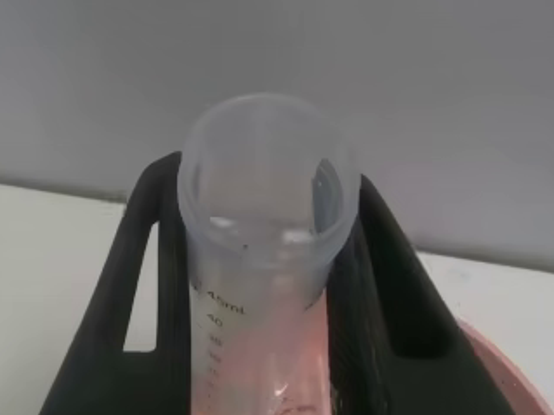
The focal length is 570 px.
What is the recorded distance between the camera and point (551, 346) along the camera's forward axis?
291mm

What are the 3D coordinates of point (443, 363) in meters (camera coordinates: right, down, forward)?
(0.023, 0.021, 0.081)

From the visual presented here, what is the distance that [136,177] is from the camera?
290 mm

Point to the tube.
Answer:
(261,275)

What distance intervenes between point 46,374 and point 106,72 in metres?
0.14

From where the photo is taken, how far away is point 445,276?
304 millimetres

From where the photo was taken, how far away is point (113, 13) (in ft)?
0.66

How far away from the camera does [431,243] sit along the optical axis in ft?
1.01

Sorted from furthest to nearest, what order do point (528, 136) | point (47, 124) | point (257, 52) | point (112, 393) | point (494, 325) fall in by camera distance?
1. point (494, 325)
2. point (47, 124)
3. point (528, 136)
4. point (257, 52)
5. point (112, 393)

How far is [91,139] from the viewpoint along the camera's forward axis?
26.8cm

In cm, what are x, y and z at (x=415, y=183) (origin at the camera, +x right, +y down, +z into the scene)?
(6.2, -1.1, 26.8)

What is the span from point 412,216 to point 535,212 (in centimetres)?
5.4

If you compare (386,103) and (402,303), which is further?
(386,103)

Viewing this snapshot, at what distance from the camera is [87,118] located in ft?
0.83

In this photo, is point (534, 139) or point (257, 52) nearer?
point (257, 52)

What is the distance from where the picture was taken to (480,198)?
0.27 m

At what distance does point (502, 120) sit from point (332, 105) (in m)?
0.07

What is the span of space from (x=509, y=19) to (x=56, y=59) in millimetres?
170
